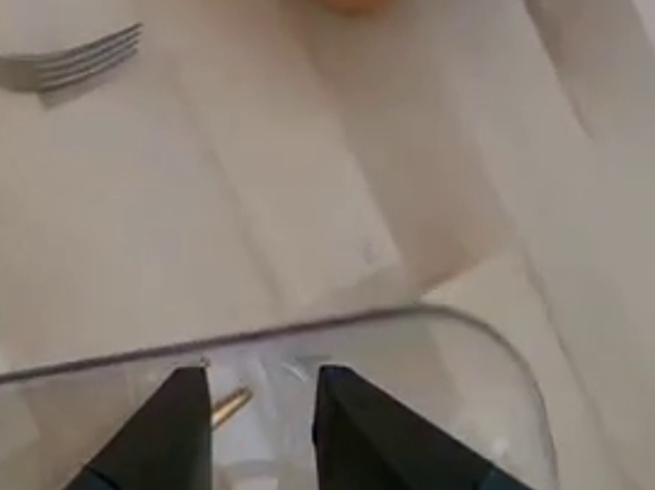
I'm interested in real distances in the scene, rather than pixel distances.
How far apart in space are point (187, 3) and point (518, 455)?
0.207m

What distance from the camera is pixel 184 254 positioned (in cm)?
26.9

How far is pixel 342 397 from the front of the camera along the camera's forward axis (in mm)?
100

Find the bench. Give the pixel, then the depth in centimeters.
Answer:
(225, 182), 27.7 centimeters

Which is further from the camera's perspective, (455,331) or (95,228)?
(455,331)

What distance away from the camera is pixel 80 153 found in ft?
0.850

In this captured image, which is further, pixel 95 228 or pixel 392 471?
pixel 95 228

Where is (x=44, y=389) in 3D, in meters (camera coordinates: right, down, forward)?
(-0.093, 0.048, 0.248)

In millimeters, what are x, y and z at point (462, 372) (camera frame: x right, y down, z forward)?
(49, 48, 305)

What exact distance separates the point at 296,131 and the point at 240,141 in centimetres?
2.1

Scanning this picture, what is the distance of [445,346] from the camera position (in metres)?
0.303

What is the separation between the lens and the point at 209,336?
27.0 cm

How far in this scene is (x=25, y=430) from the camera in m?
0.244

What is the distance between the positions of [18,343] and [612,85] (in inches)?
9.91

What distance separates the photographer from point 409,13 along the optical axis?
309mm

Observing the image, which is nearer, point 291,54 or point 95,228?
point 95,228

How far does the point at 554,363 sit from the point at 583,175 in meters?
0.075

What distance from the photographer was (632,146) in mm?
340
